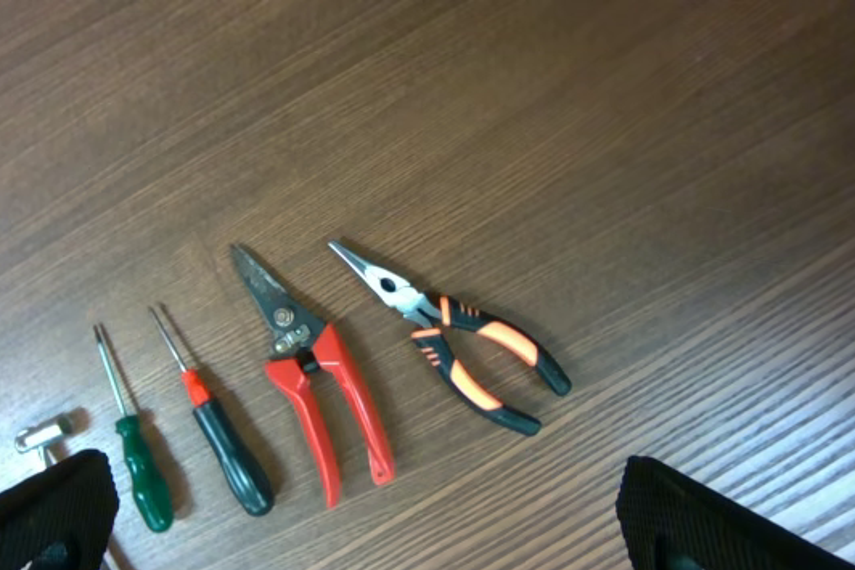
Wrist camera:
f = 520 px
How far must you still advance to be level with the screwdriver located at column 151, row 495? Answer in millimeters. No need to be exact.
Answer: 161 millimetres
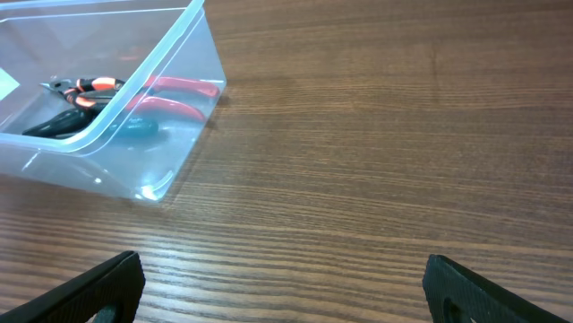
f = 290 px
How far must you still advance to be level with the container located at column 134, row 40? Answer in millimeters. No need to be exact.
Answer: 291 millimetres
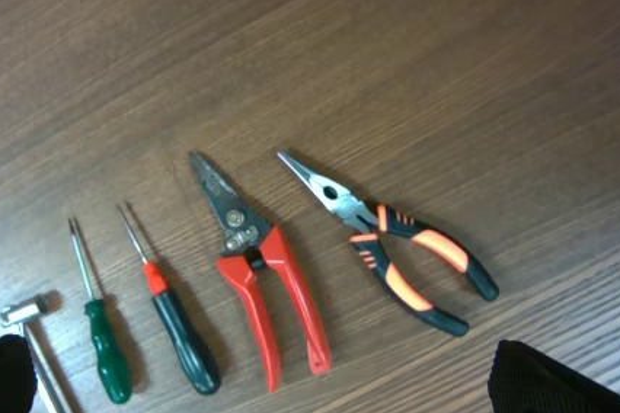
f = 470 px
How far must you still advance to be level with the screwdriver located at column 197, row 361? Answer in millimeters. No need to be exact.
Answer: 164 millimetres
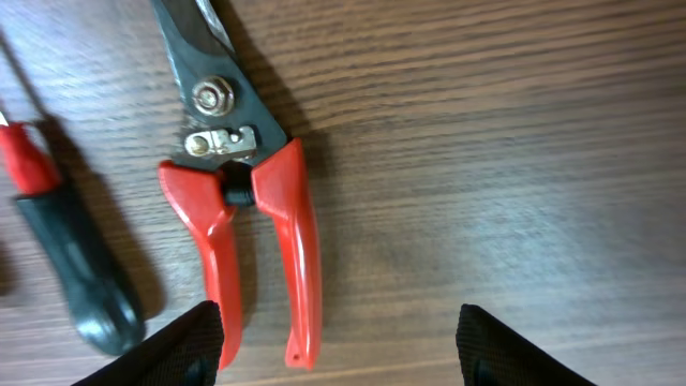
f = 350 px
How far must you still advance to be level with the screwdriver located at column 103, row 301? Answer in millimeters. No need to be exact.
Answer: 31 millimetres
